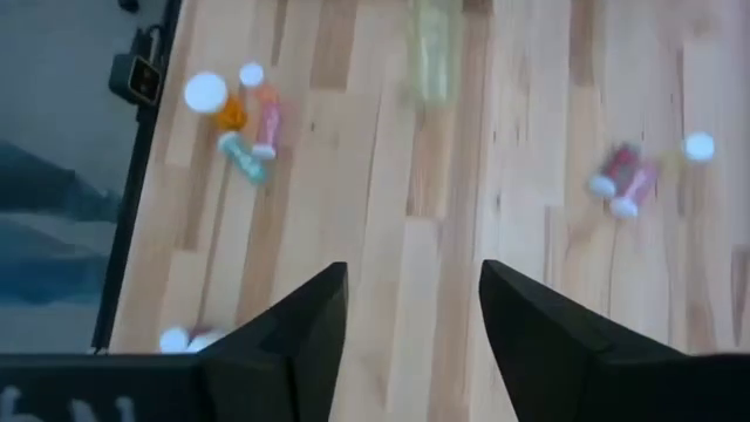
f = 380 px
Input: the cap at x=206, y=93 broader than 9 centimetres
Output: No
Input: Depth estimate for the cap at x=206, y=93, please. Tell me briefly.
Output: About 39.7 centimetres from the camera.
